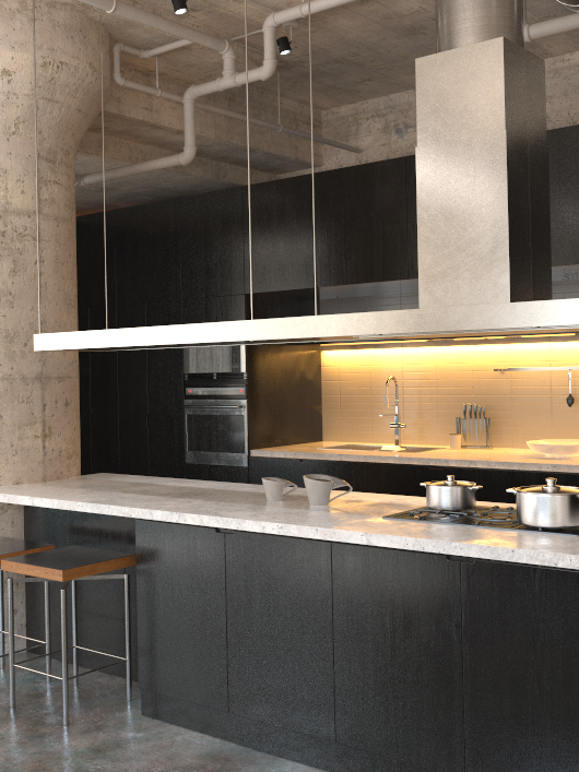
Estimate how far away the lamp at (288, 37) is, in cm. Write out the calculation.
Endpoints: (288, 22), (281, 56)
Real size ≈ 21.7 cm
Size in pixels = sqrt((288 - 281)^2 + (56 - 22)^2) = 35 px
Focal length ≈ 970 px
Depth = focal length * real size / size in pixels = 970 * 21.7 / 35 = 601.4 cm
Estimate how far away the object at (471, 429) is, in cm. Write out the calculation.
Endpoints: (473, 403), (473, 446)
Real size ≈ 32.1 cm
Size in pixels = 446 - 403 = 43 px
Depth = focal length * real size / size in pixels = 970 * 32.1 / 43 = 724.1 cm
